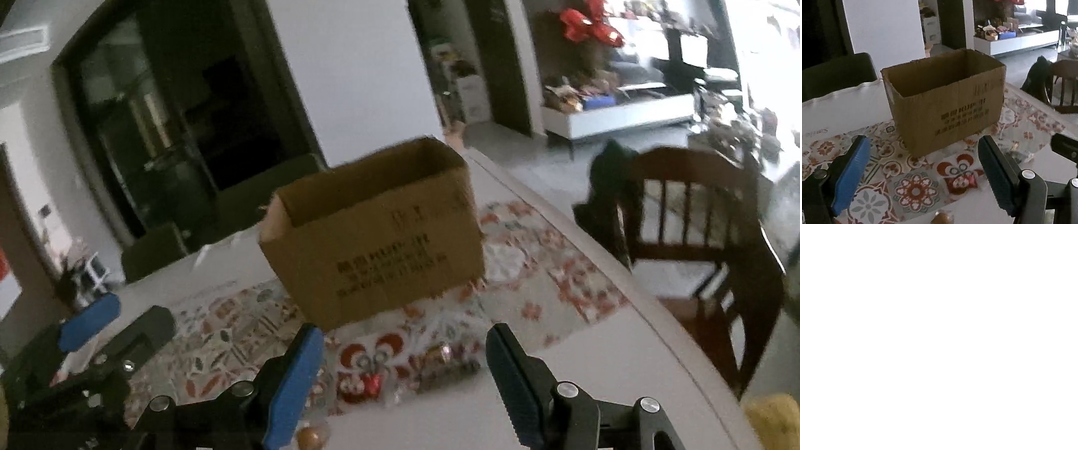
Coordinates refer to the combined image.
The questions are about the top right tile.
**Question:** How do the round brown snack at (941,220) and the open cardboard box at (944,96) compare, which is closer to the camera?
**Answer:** It looks like the round brown snack is nearer.

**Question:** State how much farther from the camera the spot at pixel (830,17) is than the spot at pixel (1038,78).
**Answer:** Depth difference is 55.4 cm.

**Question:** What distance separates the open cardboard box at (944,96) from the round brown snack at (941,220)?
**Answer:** Roughly 20.3 cm.

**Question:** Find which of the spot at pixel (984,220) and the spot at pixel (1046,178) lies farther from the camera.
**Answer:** The farther one is the spot at pixel (1046,178).

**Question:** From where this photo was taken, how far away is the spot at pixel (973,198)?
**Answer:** I'd say 28.5 cm.

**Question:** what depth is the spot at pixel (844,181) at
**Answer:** Roughly 8.1 cm from the viewpoint.

